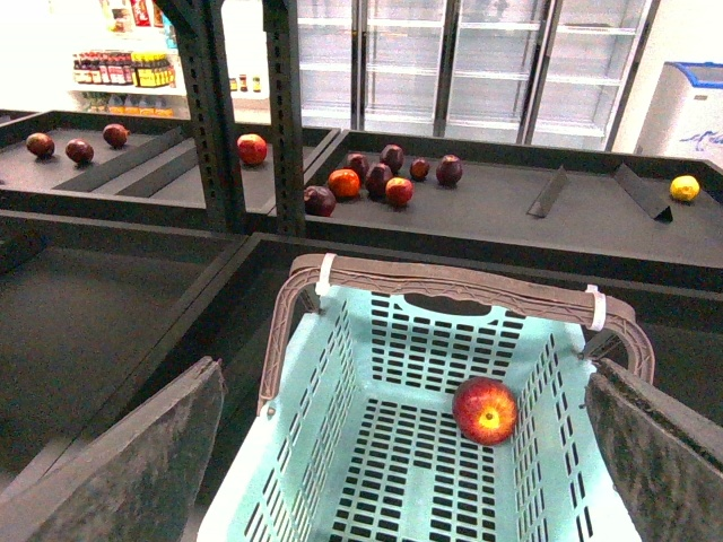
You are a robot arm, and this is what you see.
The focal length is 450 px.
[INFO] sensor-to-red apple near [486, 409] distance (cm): 53.3
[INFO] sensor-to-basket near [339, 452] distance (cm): 54.1
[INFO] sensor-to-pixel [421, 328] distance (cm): 58.1
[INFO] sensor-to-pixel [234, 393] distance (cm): 62.5
